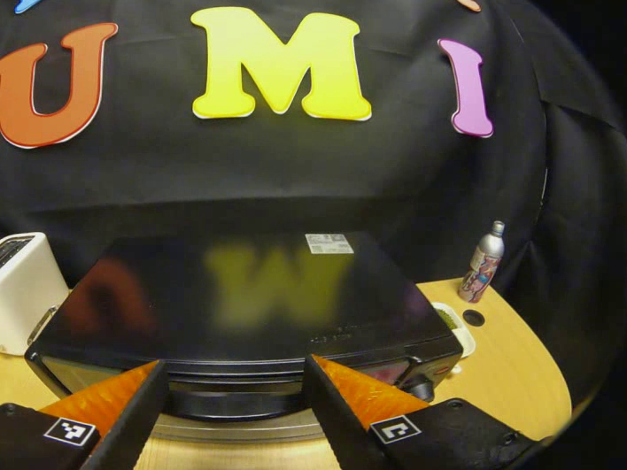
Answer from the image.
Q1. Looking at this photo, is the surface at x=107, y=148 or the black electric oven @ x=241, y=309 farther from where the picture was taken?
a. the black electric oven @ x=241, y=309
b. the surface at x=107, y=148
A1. b

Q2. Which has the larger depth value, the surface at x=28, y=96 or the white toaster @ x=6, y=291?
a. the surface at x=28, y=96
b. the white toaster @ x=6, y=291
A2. a

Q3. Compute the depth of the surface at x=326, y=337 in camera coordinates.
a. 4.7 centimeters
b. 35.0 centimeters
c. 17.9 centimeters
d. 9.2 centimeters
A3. c

